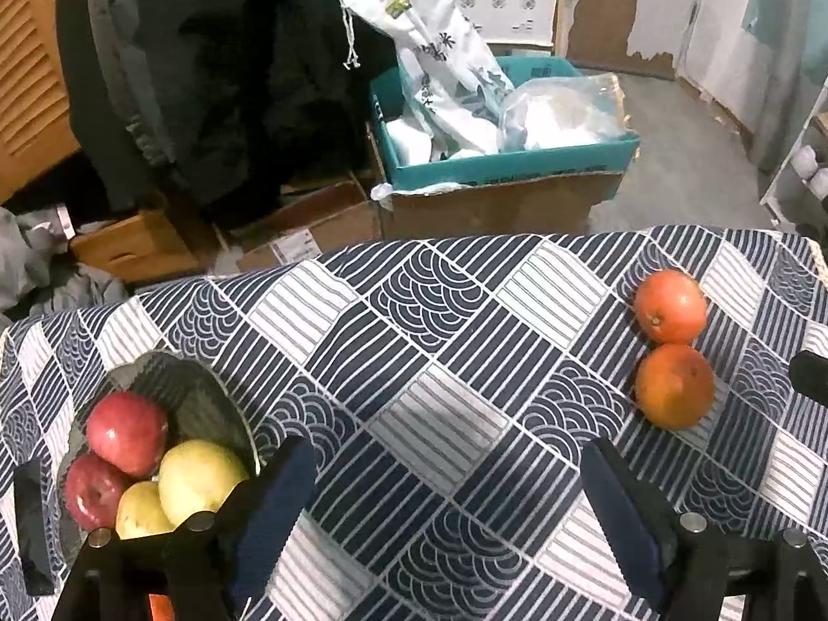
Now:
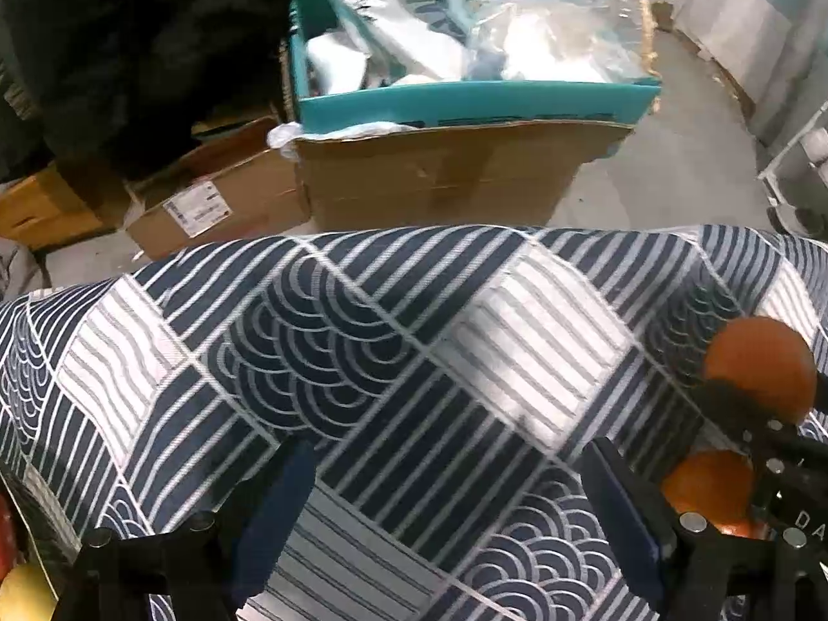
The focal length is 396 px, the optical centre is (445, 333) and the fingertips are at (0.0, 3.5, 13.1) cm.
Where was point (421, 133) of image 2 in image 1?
[474, 189]
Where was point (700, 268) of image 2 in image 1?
[652, 249]
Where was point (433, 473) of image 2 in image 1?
[499, 359]
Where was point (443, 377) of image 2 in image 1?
[502, 308]
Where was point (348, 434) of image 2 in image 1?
[451, 337]
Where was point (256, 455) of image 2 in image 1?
[399, 348]
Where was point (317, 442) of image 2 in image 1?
[435, 341]
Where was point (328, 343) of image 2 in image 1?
[440, 291]
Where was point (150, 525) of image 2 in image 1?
[326, 390]
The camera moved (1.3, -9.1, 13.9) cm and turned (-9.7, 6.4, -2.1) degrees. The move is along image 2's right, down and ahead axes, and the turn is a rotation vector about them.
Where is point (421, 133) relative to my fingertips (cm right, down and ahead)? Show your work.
In image 1: (474, 189)
Lens distortion: too large to triangulate
Estimated depth ≈ 29.8 cm
Right of the camera ≈ -2.1 cm
Down from the camera ≈ -16.6 cm
Offset = (right, down, depth) - fingertips = (-2.1, -16.6, 29.8) - (0.0, 3.5, 13.1) = (-2.1, -20.1, 16.7) cm
Between the fingers? no
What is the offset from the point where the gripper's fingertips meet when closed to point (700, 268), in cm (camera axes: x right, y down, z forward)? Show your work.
In image 1: (652, 249)
Lens distortion: large, but it has little effect on this depth
Corrected for the turn = (652, 249) rotated by (9.7, -6.4, 2.1) degrees = (611, 189)
Disparity in x = 611 - 700 = -89 px
Pixels from centre = 611 - 445 = 166 px
Depth = (focal length × move right - pixels from centre × move ahead) / disparity = (396 × 1.3 - 166 × 13.9) / (-89) = (514.8 - 2307.4) / (-89) = -1792.6 / (-89) = 20.1 cm
Right of the camera ≈ 15.3 cm
Down from the camera ≈ -3.9 cm
Offset = (right, down, depth) - fingertips = (15.3, -3.9, 20.1) - (0.0, 3.5, 13.1) = (15.3, -7.4, 7.0) cm
Between the fingers? no
